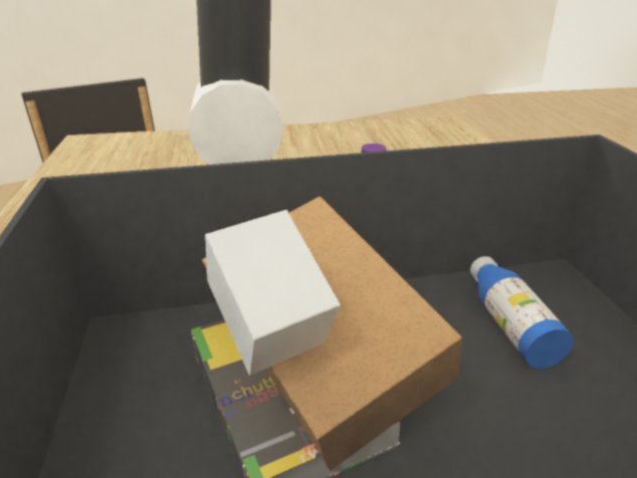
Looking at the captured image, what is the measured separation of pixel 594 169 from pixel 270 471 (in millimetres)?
487

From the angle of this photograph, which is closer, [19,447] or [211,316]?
[19,447]

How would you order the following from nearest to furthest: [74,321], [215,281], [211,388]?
[215,281]
[211,388]
[74,321]

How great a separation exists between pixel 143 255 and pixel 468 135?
2.552ft

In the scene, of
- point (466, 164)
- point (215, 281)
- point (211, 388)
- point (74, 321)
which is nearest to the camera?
point (215, 281)

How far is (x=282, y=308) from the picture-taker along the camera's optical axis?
1.075ft

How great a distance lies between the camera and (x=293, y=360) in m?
0.382

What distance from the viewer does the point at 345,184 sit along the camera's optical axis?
1.796 feet

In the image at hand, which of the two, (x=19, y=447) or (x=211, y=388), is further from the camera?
(x=211, y=388)

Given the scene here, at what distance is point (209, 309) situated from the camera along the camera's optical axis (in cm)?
58.3

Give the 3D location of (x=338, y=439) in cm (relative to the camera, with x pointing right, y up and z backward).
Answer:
(1.5, -14.2, -35.9)

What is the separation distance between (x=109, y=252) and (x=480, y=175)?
41.1cm

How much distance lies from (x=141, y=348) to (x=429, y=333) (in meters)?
0.308

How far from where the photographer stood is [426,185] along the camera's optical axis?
56.6cm

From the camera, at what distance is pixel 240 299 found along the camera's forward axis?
32.7 cm

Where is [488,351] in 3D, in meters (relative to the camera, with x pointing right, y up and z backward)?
(0.173, -0.114, -0.513)

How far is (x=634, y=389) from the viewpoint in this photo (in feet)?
1.522

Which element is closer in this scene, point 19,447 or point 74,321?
point 19,447

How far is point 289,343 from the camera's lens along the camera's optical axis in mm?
348

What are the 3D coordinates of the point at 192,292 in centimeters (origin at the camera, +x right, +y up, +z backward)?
(-14.2, -6.0, -58.1)

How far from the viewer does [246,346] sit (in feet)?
1.120

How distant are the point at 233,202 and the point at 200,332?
136mm

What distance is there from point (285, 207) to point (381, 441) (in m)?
0.257
